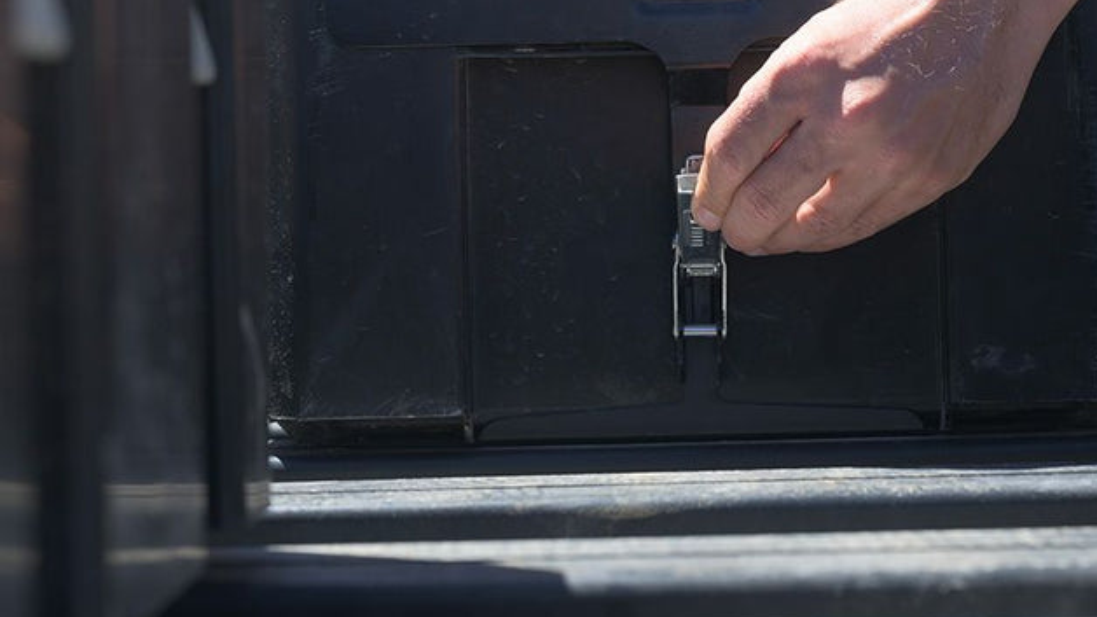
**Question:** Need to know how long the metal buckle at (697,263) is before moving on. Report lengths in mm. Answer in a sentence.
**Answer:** Measured along its longest side, the metal buckle at (697,263) is about 73 mm.

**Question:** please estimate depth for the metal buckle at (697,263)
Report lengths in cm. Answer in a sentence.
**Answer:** The metal buckle at (697,263) is at a depth of 128.8 cm.

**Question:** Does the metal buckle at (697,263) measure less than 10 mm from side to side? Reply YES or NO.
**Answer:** NO

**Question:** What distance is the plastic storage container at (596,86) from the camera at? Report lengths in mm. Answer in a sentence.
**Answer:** In camera coordinates, the plastic storage container at (596,86) has a depth of 1312 mm.

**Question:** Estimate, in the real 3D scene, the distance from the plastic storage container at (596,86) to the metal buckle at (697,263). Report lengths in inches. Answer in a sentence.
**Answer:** The metal buckle at (697,263) lies at a distance from the plastic storage container at (596,86) of about 3.5 in.

